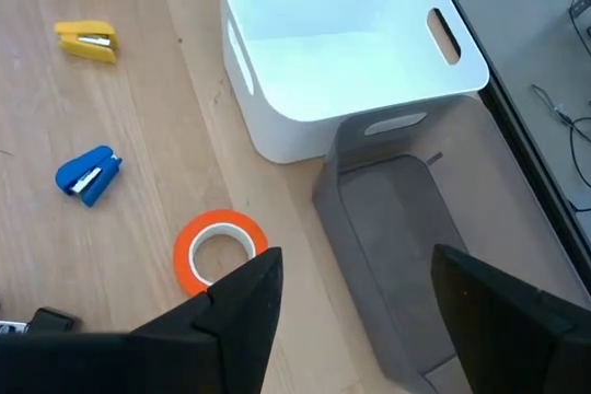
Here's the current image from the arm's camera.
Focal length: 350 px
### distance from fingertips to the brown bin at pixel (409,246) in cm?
20.9 cm

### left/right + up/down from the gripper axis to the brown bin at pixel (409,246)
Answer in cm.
right: 6.5 cm and down: 9.1 cm

